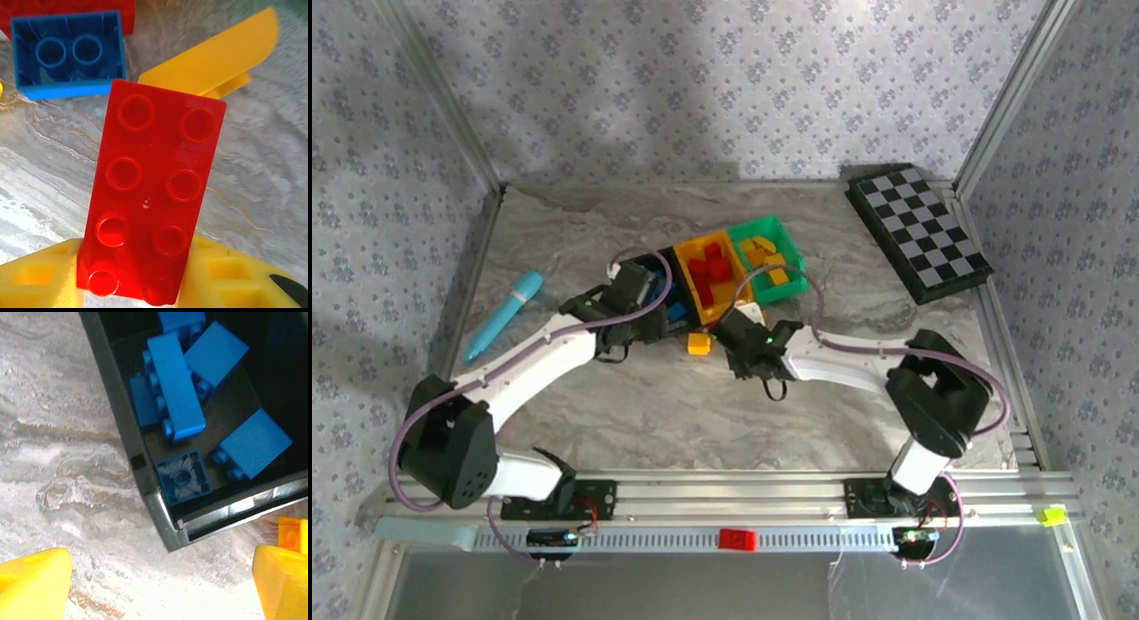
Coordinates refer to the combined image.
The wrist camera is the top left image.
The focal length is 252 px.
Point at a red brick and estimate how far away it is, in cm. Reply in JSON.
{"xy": [154, 186], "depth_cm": 7.2}
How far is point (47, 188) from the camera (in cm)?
13.0
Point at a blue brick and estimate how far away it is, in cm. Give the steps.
Location: (67, 54)
Endpoints: (14, 59), (124, 51)
Size in pixels = sqrt((124 - 14)^2 + (59 - 51)^2) = 110 px
True size: about 4.8 cm
Depth = focal length * true size / size in pixels = 252 * 4.8 / 110 = 11.0 cm
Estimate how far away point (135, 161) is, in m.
0.07
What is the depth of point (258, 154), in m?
0.13
